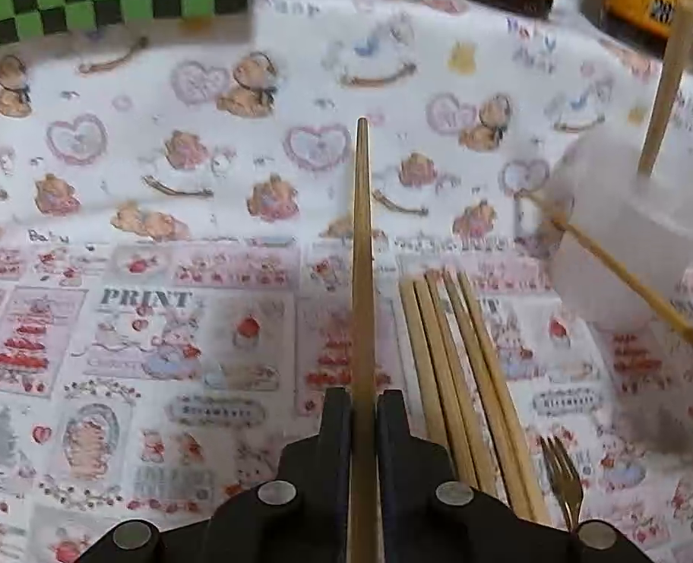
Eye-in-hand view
Find out if the printed cloth at [71, 322] is farther than 39 cm from the camera
True or false?
False.
Checking: how far is the chopstick at [362, 261] from my camera right now?
Around 15.7 cm.
Can you tell how far the fork at [563, 470] is from the camera?
Around 18.9 cm.
How far off is the fork at [563, 470] from the spot at [535, 348]?
Around 7.4 cm.
Using depth, how far is the printed cloth at [71, 322] from the chopstick at [362, 261]?
Around 16.9 cm.
is the spot at [84, 345] behind the spot at [193, 230] depth-wise
True or false?
False.
So how far is the spot at [200, 181] from the spot at [36, 286]?
Around 12.0 cm.
Could you tell me how far apart the spot at [84, 345] and the spot at [315, 76] really are?
Around 17.9 cm.
